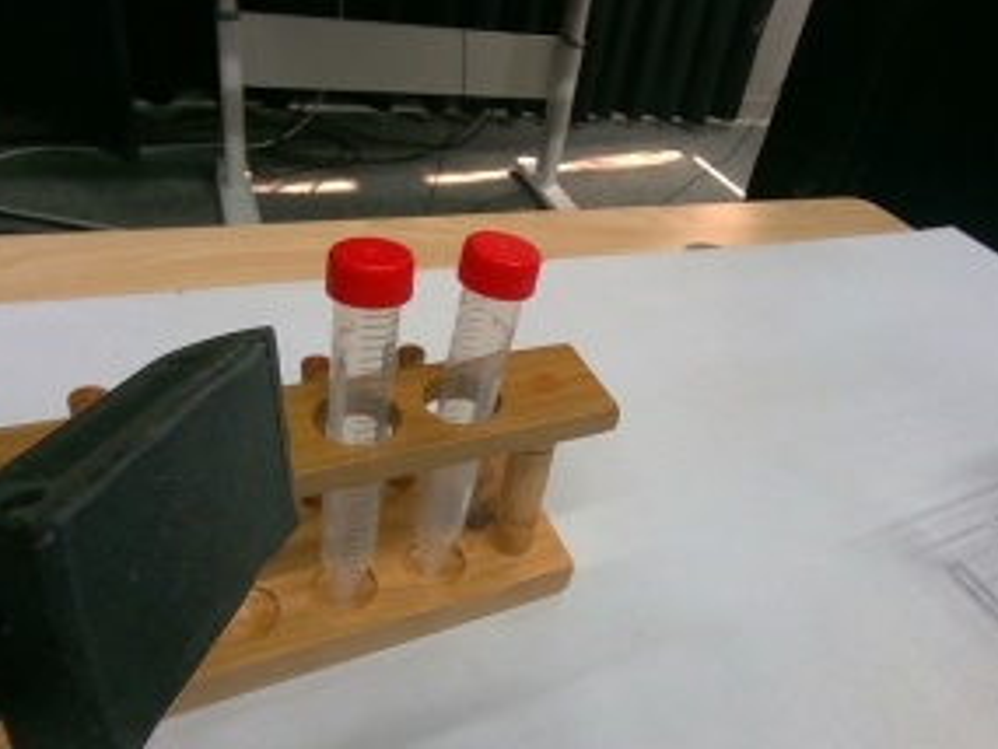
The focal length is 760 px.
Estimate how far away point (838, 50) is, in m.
1.463
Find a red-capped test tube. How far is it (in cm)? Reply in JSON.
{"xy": [499, 257], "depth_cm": 19.5}
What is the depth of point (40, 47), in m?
1.417
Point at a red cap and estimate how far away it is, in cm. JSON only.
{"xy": [369, 264], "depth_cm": 18.1}
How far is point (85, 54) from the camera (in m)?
1.372
